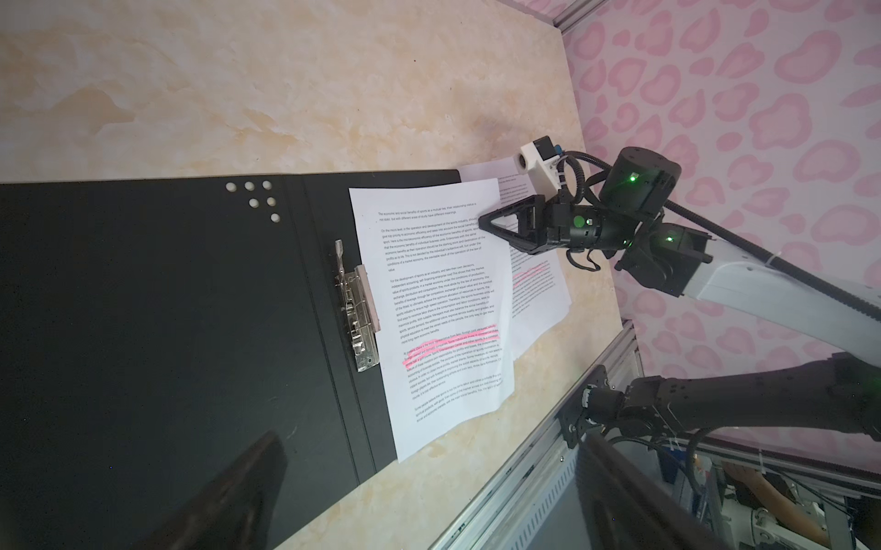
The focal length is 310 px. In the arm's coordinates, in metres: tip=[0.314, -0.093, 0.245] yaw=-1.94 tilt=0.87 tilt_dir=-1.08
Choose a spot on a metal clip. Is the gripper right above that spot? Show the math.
Metal clip: pixel (362, 321)
Going straight down, the gripper lands at: (264, 371)
Error right in the picture ≈ 0.093 m
Error up in the picture ≈ 0.041 m
Picture right, in the arm's axes = (cos(yaw), sin(yaw)) = (cos(-1.94), sin(-1.94)) = (-0.361, -0.933)
Picture up, in the arm's axes = (-sin(yaw), cos(yaw)) = (0.933, -0.361)
Move = error right * picture right + error up * picture up = 0.093 * (-0.361, -0.933) + 0.041 * (0.933, -0.361) = (0.005, -0.102) m
Target = tip + move = (0.314, -0.093) + (0.005, -0.102) = (0.319, -0.195) m
Distance to move = sqrt(0.005^2 + (-0.102)^2) = 0.102 m
Lined up (within 0.02 m)? 0.102 >= 0.02, so no
